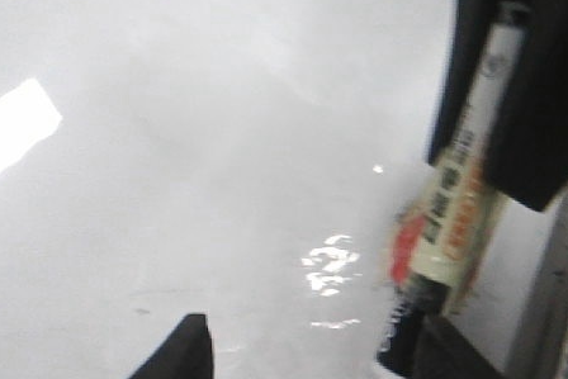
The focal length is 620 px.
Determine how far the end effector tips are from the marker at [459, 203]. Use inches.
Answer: 2.4 in
